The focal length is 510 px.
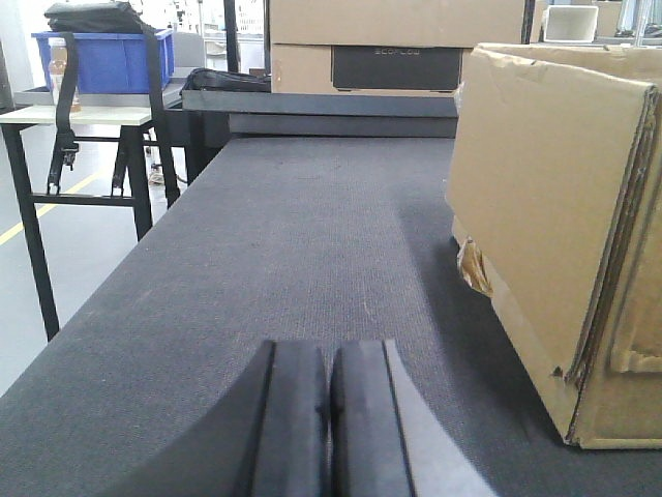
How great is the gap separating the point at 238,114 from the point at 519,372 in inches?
29.03

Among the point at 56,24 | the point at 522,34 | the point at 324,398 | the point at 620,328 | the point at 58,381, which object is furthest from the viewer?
the point at 56,24

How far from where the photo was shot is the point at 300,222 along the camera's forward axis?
0.600 meters

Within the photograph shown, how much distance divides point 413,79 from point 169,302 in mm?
690

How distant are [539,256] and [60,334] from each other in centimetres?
34.7

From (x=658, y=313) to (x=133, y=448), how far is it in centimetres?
28.6

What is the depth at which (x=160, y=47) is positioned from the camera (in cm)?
135.4

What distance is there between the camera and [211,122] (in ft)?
3.844

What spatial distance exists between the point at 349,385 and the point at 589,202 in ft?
0.729

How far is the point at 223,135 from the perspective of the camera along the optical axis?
46.63 inches

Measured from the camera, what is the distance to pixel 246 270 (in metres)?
0.487

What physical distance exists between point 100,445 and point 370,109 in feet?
2.561

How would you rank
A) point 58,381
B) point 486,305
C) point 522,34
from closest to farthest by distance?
point 58,381
point 486,305
point 522,34

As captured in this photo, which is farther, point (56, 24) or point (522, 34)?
point (56, 24)

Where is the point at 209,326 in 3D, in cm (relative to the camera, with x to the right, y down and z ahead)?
(-8.6, 7.9, 40.1)

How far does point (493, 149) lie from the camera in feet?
1.338

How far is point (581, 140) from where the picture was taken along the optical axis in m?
0.270

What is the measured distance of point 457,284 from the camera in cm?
46.9

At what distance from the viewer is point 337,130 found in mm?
975

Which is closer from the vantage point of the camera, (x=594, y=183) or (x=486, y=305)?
(x=594, y=183)

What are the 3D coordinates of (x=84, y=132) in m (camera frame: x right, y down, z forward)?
(-0.634, -0.253, 1.391)

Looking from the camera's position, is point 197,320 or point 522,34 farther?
point 522,34

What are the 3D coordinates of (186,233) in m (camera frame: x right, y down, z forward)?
(-0.146, 0.009, 0.566)
